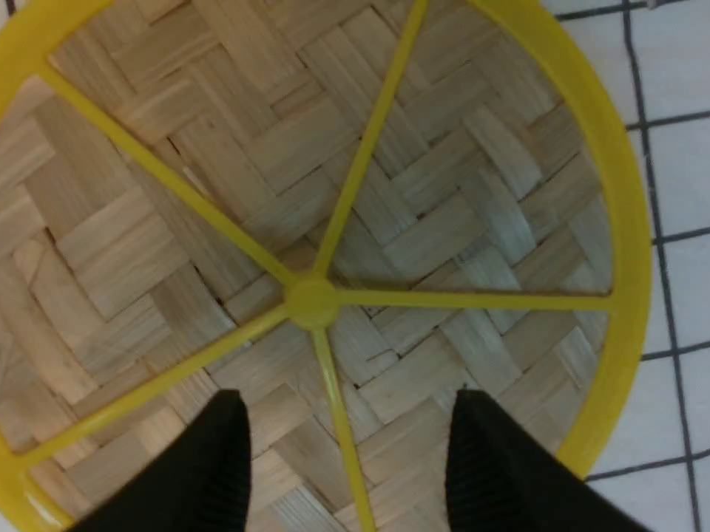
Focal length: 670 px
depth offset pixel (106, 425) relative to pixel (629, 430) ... -0.044 meters
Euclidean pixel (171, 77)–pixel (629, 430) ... 0.191 meters
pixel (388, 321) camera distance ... 0.200 meters
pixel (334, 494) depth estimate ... 0.205 meters
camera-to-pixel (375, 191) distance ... 0.197 meters
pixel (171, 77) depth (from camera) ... 0.189 meters
